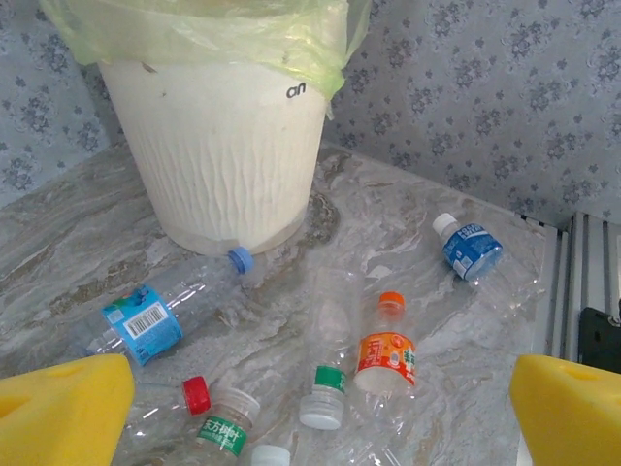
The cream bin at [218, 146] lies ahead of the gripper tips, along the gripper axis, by 11.4 inches.
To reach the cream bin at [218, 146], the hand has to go left.
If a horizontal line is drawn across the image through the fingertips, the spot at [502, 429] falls below it.
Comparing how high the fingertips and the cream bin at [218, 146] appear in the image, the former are lower.
